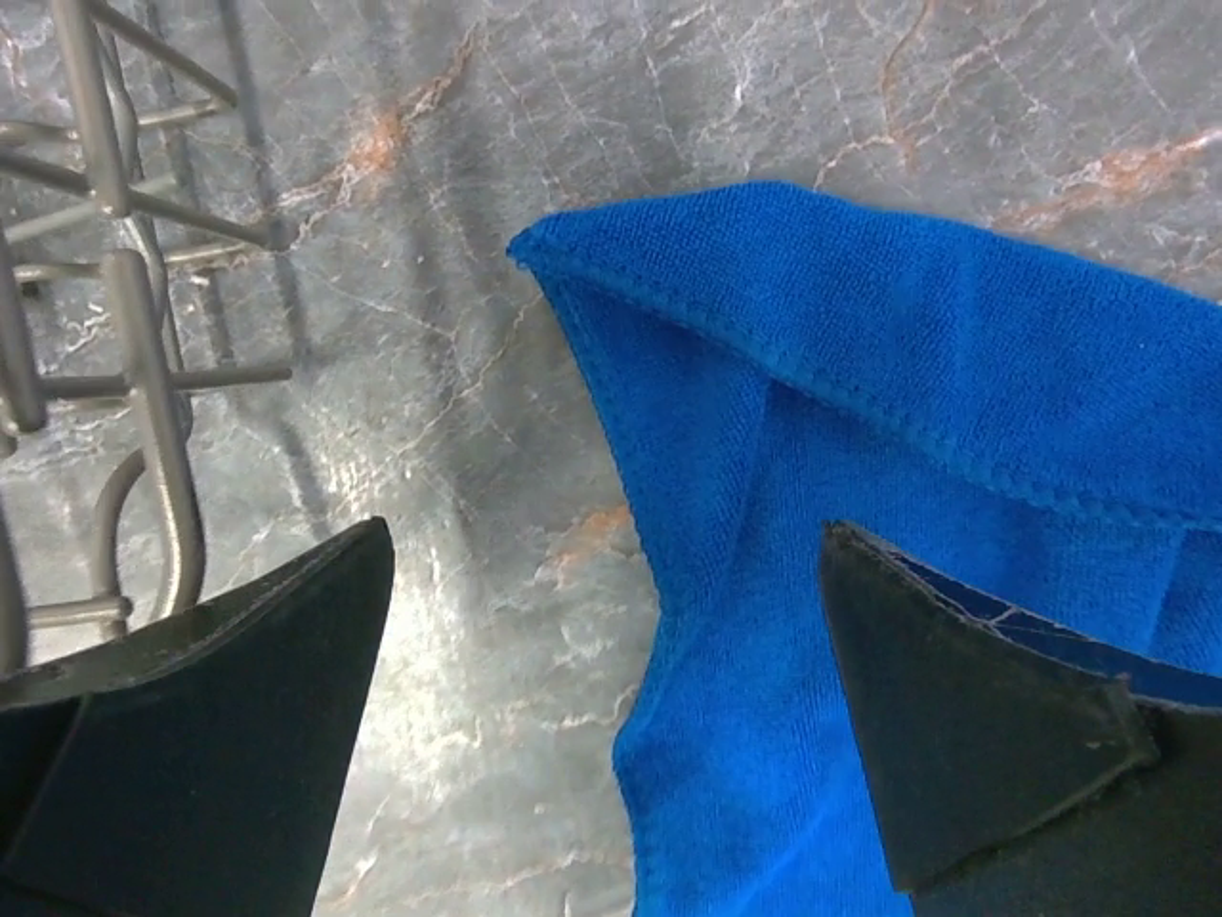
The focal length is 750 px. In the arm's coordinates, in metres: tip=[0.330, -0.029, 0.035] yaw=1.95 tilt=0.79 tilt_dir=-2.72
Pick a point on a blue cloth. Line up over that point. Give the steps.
Blue cloth: at (898, 480)
Where the gripper would land: (607, 521)
Gap right in the image ≈ 0.065 m
Gap up in the image ≈ 0.011 m
Image right, in the arm's axes = (cos(yaw), sin(yaw)) = (cos(1.95), sin(1.95)) = (-0.370, 0.929)
Image up, in the arm's axes = (-sin(yaw), cos(yaw)) = (-0.929, -0.370)
Move = gap right · image right + gap up · image up = 0.065 · (-0.370, 0.929) + 0.011 · (-0.929, -0.370) = (-0.034, 0.056) m
Goal = tip + move = (0.330, -0.029) + (-0.034, 0.056) = (0.296, 0.027) m
Length of the move = √((-0.034)² + 0.056²) = 0.066 m
Lined up before moving (within 0.02 m)? 0.066 ≥ 0.02, so no
